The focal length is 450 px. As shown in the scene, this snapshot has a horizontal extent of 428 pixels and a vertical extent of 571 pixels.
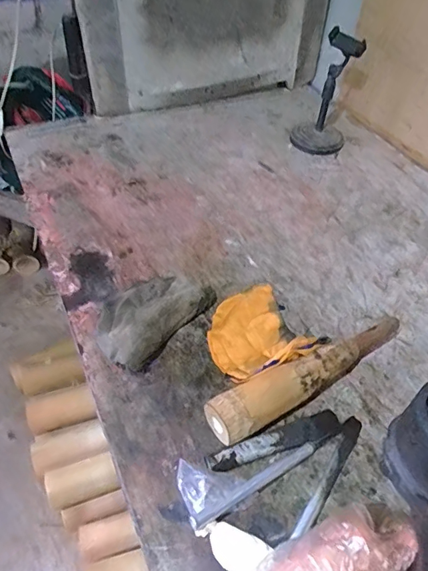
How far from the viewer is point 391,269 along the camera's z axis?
0.696 meters

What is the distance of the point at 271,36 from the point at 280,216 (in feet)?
1.633

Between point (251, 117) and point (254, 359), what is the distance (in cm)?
65.0

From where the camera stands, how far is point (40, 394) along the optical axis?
1.010 metres

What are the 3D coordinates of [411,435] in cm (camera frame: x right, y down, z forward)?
(19.0, 14.5, 43.1)

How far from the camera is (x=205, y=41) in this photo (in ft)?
3.090

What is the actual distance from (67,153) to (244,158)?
1.129 feet

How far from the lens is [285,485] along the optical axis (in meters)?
0.458

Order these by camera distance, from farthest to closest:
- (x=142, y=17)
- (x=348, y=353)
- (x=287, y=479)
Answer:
1. (x=142, y=17)
2. (x=348, y=353)
3. (x=287, y=479)

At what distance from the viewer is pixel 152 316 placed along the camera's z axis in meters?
0.545

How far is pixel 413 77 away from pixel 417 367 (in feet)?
1.999

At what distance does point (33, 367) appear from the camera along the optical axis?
3.435 ft

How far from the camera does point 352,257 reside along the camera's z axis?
27.89 inches

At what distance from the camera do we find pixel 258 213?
0.772m

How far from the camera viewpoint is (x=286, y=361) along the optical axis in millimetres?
516

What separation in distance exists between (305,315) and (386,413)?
163 mm

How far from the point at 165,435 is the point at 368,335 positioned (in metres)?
0.275

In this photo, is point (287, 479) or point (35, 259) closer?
point (287, 479)

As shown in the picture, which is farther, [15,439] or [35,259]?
[35,259]

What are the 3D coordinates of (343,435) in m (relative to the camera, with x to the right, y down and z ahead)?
(0.143, 0.166, 0.497)

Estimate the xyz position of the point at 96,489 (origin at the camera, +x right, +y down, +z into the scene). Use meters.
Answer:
(-0.227, 0.392, 0.862)

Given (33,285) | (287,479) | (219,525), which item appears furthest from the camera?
(33,285)

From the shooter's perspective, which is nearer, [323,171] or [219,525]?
[219,525]
